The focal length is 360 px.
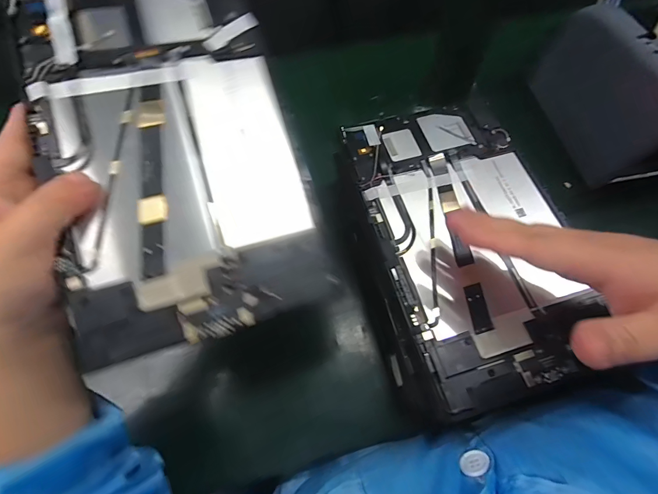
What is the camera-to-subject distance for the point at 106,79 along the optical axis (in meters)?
0.23

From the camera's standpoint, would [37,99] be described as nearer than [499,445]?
Yes

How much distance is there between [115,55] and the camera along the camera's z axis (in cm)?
22.8

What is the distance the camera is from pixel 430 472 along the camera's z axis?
0.790ft

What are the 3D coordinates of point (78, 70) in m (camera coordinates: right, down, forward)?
(-0.153, -0.109, 0.221)

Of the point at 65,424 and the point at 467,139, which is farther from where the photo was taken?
the point at 467,139

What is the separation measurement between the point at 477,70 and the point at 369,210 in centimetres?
30.6

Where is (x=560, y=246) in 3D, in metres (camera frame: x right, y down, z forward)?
(0.119, -0.001, 0.184)

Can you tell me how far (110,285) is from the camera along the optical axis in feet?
0.67

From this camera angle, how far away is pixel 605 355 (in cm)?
15.9

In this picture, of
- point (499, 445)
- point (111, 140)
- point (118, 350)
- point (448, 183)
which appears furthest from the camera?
point (448, 183)

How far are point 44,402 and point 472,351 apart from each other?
0.26 meters

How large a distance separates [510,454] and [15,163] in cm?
34.1

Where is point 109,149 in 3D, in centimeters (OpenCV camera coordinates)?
(-13.3, -6.0, 22.0)

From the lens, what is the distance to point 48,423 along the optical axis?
0.725 ft

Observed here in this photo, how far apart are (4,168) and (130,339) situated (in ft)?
0.39

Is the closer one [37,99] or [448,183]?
[37,99]

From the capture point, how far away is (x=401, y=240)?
0.903ft

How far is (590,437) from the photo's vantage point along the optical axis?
224mm

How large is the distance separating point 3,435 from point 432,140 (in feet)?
1.15

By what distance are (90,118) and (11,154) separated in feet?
0.15

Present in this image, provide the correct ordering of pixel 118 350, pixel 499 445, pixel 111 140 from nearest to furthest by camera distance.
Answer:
pixel 118 350 < pixel 111 140 < pixel 499 445

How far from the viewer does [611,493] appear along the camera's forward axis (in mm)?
187
